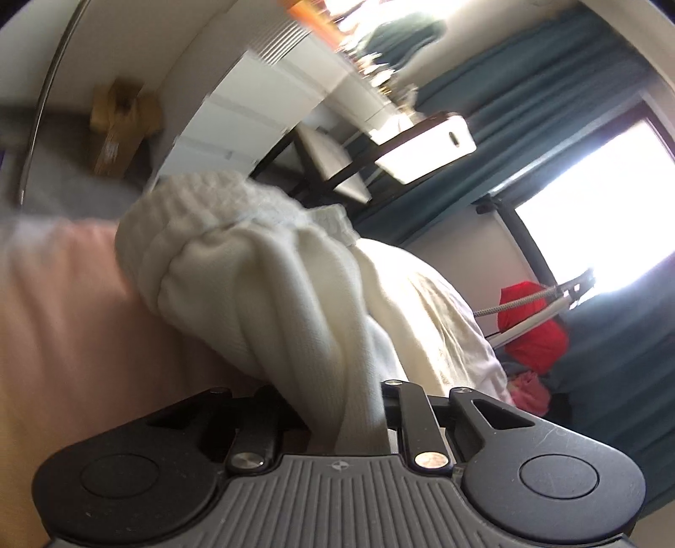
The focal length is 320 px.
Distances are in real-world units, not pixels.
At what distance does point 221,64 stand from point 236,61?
74mm

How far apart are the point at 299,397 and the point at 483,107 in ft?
6.66

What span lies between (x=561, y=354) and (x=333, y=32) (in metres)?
1.54

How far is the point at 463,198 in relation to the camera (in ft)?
5.28

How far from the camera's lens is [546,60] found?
124.7 cm

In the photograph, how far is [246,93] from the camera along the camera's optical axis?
0.81 m

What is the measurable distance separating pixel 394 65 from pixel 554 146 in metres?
0.99

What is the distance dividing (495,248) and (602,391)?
1.05 m

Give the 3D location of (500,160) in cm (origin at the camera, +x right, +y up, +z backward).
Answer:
(89.3, 73.7, -148.6)

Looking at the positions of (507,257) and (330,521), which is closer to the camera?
(330,521)

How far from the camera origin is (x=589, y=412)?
124.6cm

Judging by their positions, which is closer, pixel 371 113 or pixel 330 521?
pixel 330 521

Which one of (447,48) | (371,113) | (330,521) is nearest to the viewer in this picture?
(330,521)

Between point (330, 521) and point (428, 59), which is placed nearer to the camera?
point (330, 521)

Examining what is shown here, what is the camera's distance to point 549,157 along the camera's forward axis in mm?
1454

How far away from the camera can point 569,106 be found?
121.8cm

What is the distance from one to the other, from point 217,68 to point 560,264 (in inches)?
73.65

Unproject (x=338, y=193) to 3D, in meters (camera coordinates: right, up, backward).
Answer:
(-0.005, 0.421, -1.291)

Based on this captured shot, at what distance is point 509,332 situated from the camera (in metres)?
1.09

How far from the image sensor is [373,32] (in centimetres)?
110.7

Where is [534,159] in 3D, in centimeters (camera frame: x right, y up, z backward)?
(107.3, 73.9, -139.2)

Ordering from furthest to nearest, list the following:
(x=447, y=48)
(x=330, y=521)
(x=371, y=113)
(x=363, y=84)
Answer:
(x=447, y=48) → (x=371, y=113) → (x=363, y=84) → (x=330, y=521)

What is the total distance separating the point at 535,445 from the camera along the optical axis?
5.9 cm
